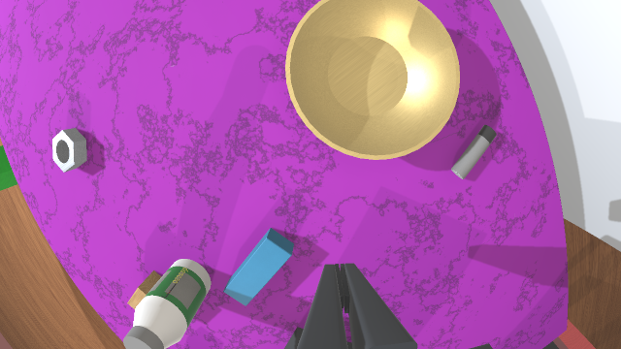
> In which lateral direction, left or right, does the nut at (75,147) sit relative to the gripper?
Going by the photo, left.
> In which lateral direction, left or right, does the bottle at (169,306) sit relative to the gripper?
Going by the photo, left.
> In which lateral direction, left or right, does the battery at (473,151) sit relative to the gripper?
Going by the photo, right.
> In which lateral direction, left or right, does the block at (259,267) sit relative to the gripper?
Going by the photo, left.
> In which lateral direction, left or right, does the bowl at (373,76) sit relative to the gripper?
Going by the photo, right.
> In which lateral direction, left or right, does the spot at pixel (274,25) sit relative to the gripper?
Going by the photo, left.
